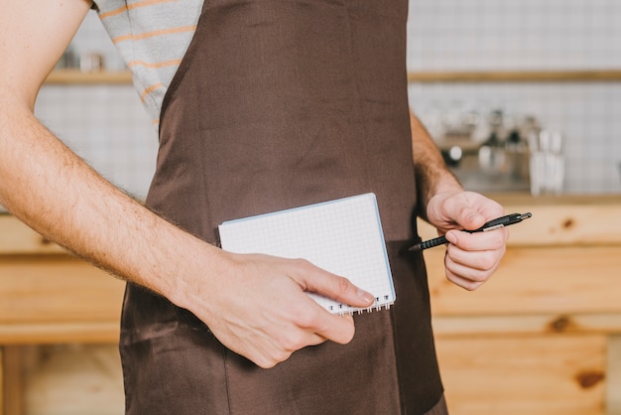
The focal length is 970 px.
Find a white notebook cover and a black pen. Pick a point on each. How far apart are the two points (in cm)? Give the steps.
White notebook cover: at (323, 243), depth ≈ 92.2 cm
Black pen: at (480, 229), depth ≈ 97.8 cm
Offset in the image plane ≈ 15.9 cm
Depth offset = 97.8 − 92.2 = 5.6 cm
Straight-line distance = √(offset in the image plane² + depth offset²) = √(15.9² + 5.6²) = 16.9 cm
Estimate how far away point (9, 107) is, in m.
0.87
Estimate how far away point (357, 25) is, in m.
0.99
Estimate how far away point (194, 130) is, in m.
0.94
